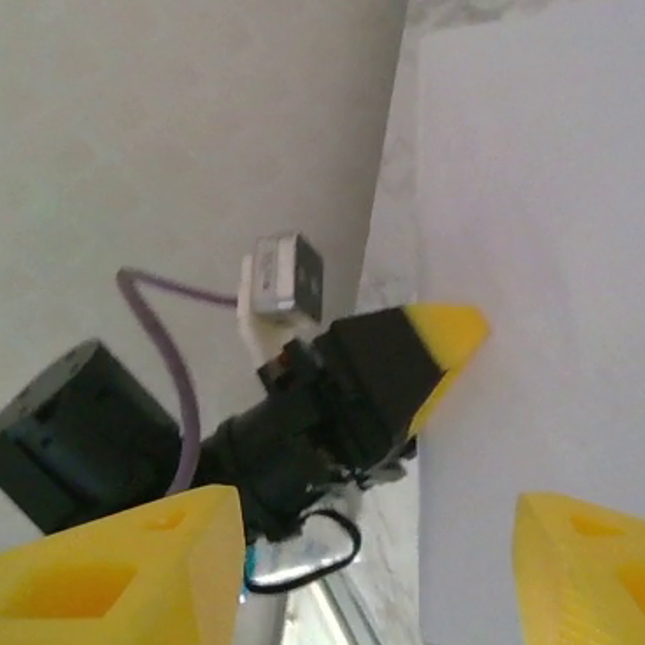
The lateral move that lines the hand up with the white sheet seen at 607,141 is 11 centimetres right.
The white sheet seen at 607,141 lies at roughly 34 centimetres from the camera.
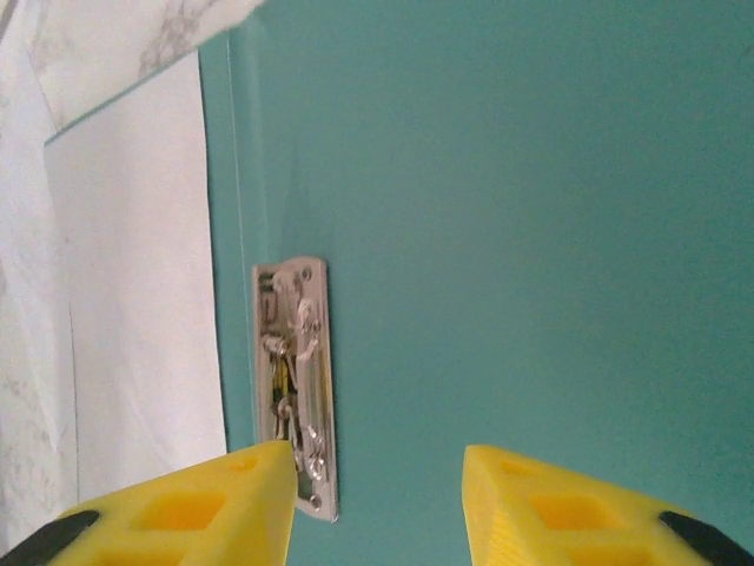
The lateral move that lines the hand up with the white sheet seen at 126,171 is 15 centimetres left.
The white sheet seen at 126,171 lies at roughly 28 centimetres from the camera.
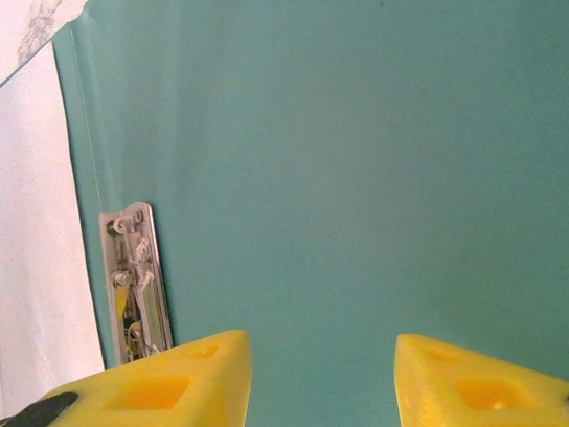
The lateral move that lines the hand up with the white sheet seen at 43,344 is 19 centimetres left.
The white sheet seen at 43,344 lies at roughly 28 centimetres from the camera.
